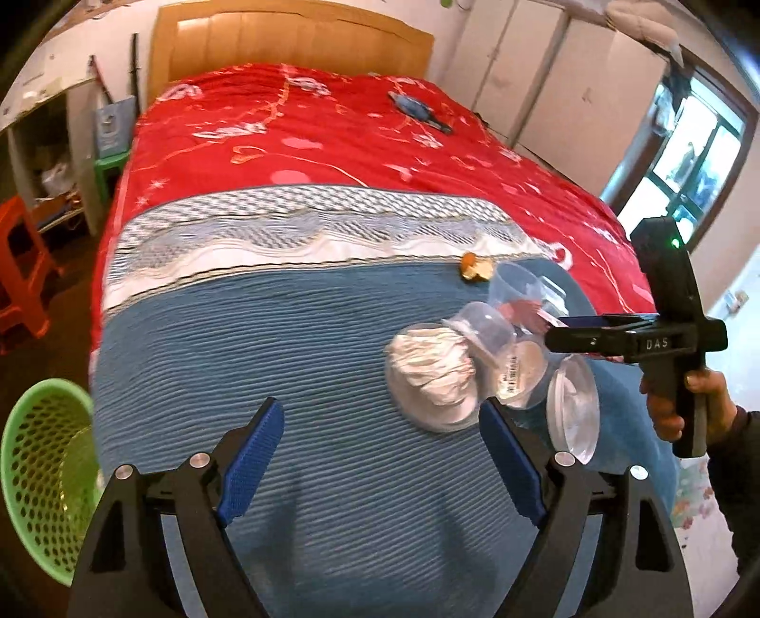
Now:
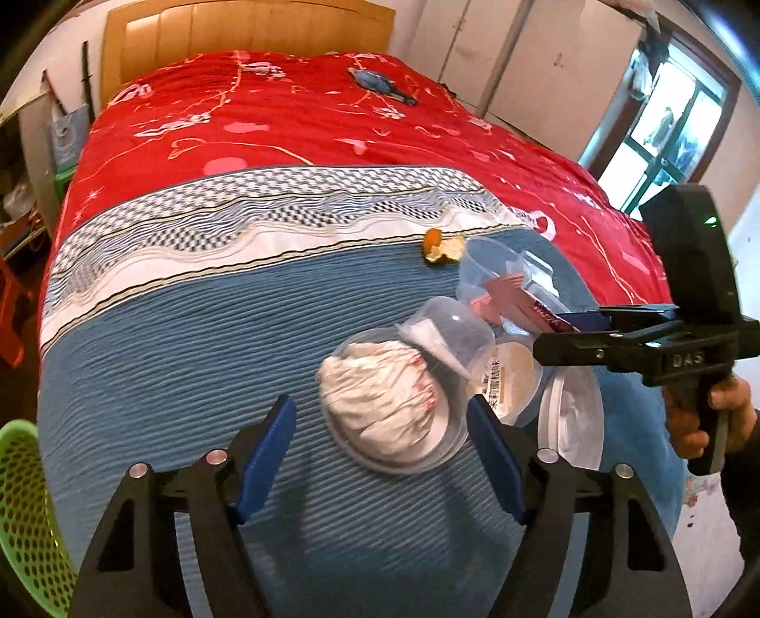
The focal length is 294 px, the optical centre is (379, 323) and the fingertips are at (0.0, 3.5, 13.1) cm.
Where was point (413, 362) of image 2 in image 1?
[460, 342]
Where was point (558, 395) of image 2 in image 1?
[561, 385]
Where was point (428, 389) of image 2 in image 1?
[468, 362]
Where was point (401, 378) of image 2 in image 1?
[452, 352]
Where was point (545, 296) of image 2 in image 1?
[556, 313]
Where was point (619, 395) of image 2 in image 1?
[616, 401]
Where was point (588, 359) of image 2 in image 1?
[585, 346]
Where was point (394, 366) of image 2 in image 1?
[448, 343]
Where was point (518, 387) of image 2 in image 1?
[531, 376]
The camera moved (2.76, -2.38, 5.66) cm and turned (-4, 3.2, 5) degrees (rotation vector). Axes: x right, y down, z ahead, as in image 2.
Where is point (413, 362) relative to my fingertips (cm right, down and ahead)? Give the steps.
Match in image 1: (460, 342)
Lens distortion: small
With the camera's turn undone = (460, 342) rotated by (4, -3.2, -5) degrees = (443, 315)
Disparity in y = 315 - 362 = -47 px
Pixels from centre = 315 - 323 = -8 px
Depth = (focal length * move down - pixels from centre * move ahead) / disparity = (294 * (-2.38) - (-8) * 5.66) / (-47) = (-699.72 - (-45.28)) / (-47) = -654.44 / (-47) = 13.9 cm
Right of the camera = (x - centre x) * depth / focal length = (413 - 379) * 13.9 / 294 = 1.6 cm
Down from the camera = (y - centre y) * depth / focal length = (362 - 323) * 13.9 / 294 = 1.8 cm
From the fingertips = (right, down, depth) - fingertips = (1.6, 1.8, 13.9) - (0.0, 3.5, 13.1) = (1.6, -1.7, 0.8) cm
Is that point where the fingertips would close? maybe
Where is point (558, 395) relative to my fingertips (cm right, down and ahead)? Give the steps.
Match in image 1: (561, 385)
Lens distortion: too large to triangulate
Depth by eye: about 13.7 cm
Right of the camera: about 9.9 cm
Down from the camera: about 4.0 cm
From the fingertips = (right, down, depth) - fingertips = (9.9, 4.0, 13.7) - (0.0, 3.5, 13.1) = (9.9, 0.5, 0.6) cm
Is that point where the fingertips would close? no
